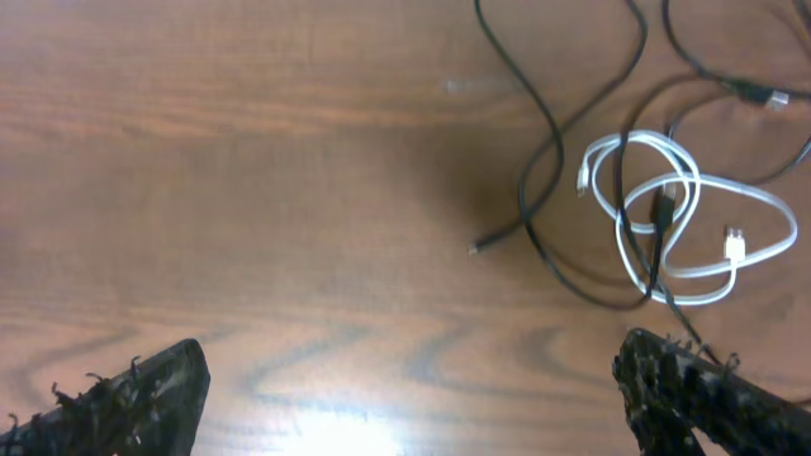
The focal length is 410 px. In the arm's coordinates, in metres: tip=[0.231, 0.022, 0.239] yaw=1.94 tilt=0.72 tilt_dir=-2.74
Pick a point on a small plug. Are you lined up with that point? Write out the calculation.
Small plug: pixel (733, 242)
Where the gripper would land if lowered straight down: (411, 358)
Offset right in the picture ≈ 0.274 m
Offset up in the picture ≈ 0.097 m
Picture right, in the arm's axes = (cos(yaw), sin(yaw)) = (cos(1.94), sin(1.94)) = (-0.361, 0.933)
Picture up, in the arm's axes = (-sin(yaw), cos(yaw)) = (-0.933, -0.361)
Move = offset right × picture right + offset up × picture up = 0.274 × (-0.361, 0.933) + 0.097 × (-0.933, -0.361) = (-0.189, 0.221) m
Target = tip + move = (0.231, 0.022) + (-0.189, 0.221) = (0.042, 0.243) m
Length of the move = √((-0.189)² + 0.221²) = 0.291 m
Lined up (within 0.02 m)? 0.291 ≥ 0.02, so no
